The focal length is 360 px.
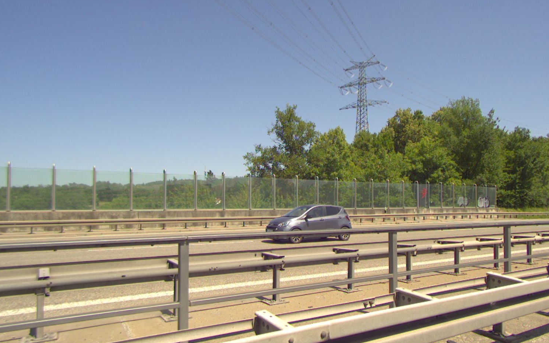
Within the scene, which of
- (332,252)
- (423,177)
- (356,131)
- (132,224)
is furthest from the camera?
(356,131)

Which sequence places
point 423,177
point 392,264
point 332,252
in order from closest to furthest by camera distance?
point 332,252 < point 392,264 < point 423,177

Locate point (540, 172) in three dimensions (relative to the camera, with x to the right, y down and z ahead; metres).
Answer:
(40.19, 0.13, 54.57)

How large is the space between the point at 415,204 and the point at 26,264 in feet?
108

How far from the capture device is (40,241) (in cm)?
1461

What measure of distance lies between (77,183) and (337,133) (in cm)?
4496

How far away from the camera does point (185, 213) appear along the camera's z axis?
23.6m

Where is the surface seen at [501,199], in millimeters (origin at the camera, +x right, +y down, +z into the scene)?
(30581, 3581, 48590)

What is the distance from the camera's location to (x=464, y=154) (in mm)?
45346

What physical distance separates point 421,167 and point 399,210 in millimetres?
11184

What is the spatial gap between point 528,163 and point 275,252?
55.3 meters

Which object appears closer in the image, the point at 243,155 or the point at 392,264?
the point at 392,264

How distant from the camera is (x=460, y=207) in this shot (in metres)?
38.6

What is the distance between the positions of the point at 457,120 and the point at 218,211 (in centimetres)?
3480

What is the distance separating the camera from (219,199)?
2515 cm

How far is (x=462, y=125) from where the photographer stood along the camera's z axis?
45459 mm

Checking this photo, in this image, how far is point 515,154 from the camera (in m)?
50.1

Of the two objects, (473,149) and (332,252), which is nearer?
(332,252)

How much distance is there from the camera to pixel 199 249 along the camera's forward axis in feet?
37.4

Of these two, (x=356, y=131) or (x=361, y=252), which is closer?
(x=361, y=252)

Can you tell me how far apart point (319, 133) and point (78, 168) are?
44.5 meters

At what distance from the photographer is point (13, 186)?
19203mm

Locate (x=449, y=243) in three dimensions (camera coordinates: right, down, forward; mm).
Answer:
(3245, 1281, 6646)
